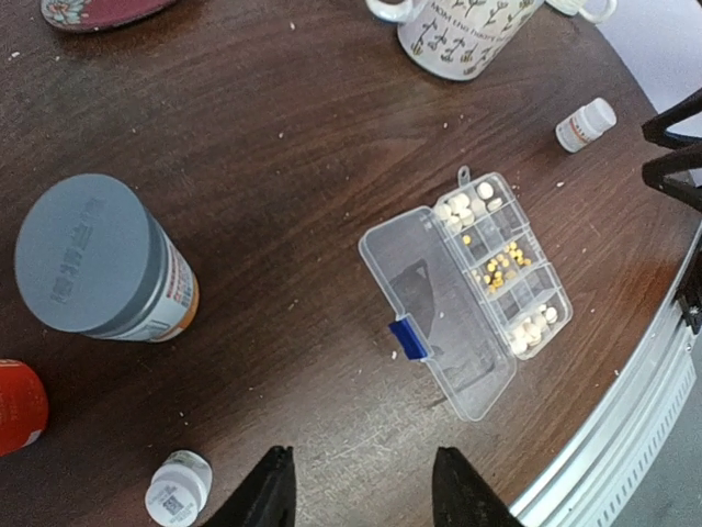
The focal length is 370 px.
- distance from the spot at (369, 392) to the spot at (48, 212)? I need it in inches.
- 7.4 inches.
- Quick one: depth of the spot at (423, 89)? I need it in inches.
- 10.9 inches.
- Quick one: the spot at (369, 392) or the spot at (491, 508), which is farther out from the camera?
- The spot at (369, 392).
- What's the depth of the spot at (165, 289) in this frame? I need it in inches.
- 4.7 inches.
